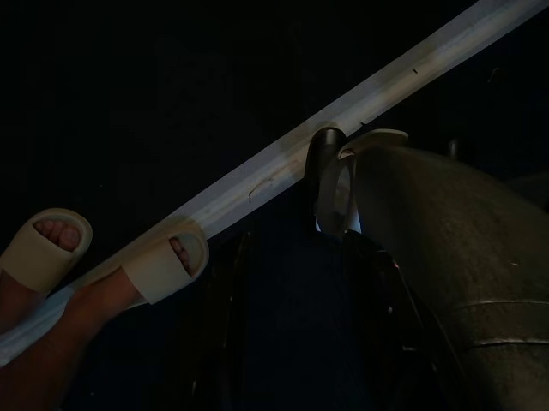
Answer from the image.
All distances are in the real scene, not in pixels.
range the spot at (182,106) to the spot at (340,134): 25 cm
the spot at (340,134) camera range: 55 cm
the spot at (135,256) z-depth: 56 cm
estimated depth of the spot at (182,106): 55 cm
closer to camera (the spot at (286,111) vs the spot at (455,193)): the spot at (455,193)
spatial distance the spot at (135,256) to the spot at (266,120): 31 cm
